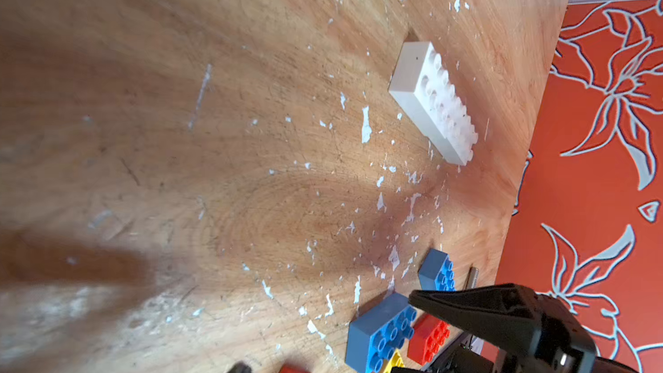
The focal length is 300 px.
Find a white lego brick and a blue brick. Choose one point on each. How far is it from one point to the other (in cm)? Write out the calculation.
White lego brick: at (421, 88), depth ≈ 18.1 cm
Blue brick: at (379, 331), depth ≈ 20.9 cm
Difference across the image ≈ 15.0 cm
Depth difference = 20.9 - 18.1 = 2.8 cm
Distance = √(difference across the image² + depth difference²) = √(15.0² + 2.8²) = 15.3 cm
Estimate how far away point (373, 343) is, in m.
0.203
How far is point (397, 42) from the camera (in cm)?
18.2
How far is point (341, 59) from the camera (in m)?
0.147
